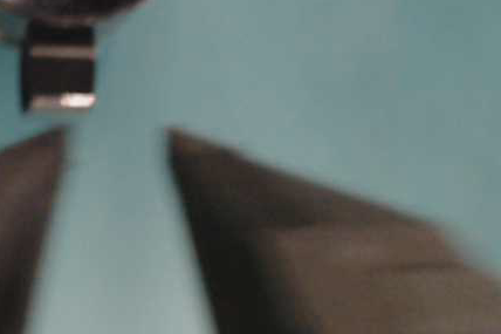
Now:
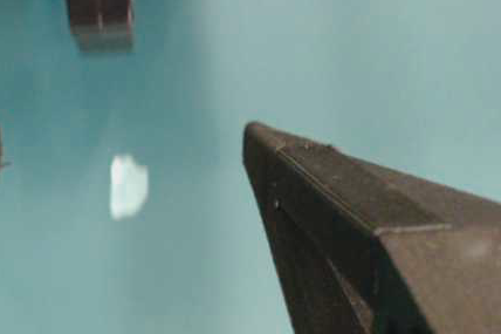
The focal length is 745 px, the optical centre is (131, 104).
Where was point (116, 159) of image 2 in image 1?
out of view
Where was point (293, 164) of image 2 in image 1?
on the gripper
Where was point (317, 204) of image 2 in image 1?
on the gripper
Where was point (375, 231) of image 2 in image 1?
on the gripper
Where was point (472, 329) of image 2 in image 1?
on the gripper
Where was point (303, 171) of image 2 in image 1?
on the gripper
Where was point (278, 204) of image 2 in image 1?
on the gripper
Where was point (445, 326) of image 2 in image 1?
on the gripper
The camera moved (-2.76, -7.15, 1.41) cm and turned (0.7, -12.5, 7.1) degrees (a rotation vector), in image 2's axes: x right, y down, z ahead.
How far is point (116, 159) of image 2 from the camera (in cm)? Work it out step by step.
Same point in image 1: out of view, so can't triangulate
Estimated depth: about 23.8 cm
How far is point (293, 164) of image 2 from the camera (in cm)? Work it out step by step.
Same point in image 1: it moves with the camera, so can't triangulate
Estimated depth: about 13.1 cm
